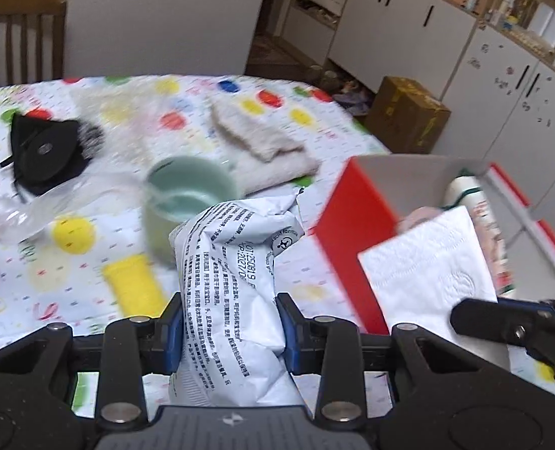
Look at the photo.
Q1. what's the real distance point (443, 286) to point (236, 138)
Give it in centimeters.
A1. 36.5 centimeters

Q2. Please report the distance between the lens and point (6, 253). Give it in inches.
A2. 11.3 inches

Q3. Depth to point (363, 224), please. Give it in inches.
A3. 13.7 inches

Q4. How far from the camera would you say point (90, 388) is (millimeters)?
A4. 239 millimeters

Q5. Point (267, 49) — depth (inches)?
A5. 113.4 inches

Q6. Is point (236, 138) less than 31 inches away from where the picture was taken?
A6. Yes

